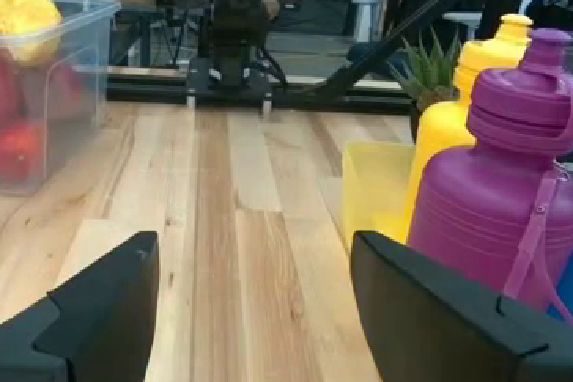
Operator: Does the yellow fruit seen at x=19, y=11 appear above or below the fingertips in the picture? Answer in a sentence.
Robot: In the picture, the yellow fruit seen at x=19, y=11 is above the fingertips.
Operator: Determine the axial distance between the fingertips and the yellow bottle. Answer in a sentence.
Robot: The remaining forward travel before the fingers are even with the yellow bottle is 195 mm.
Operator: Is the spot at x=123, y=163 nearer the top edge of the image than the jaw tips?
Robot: Yes.
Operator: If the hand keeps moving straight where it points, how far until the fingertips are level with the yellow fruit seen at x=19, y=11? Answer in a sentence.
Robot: For the fingertips to be even with the yellow fruit seen at x=19, y=11, the arm must advance 337 mm.
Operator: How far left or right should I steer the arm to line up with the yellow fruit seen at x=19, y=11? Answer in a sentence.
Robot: Compared with the fingertips, the yellow fruit seen at x=19, y=11 sits off to the side by 174 mm left.
